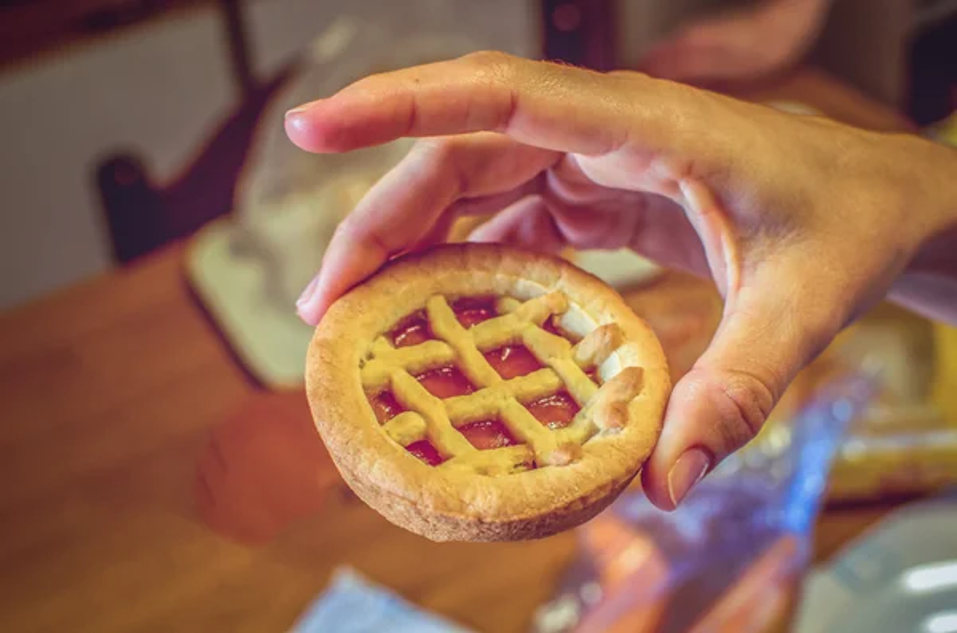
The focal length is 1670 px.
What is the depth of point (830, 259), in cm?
37.4
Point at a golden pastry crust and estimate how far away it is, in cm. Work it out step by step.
Location: (466, 467)
Edges: (307, 381), (664, 407)
Size in pixels = sqrt((664 - 307)**2 + (407 - 381)**2) = 358 px
True size ~ 7.6 cm
Depth = focal length * true size / size in pixels = 1670 * 7.6 / 358 = 35.5 cm
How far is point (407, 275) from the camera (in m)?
0.381
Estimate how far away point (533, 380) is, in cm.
36.4
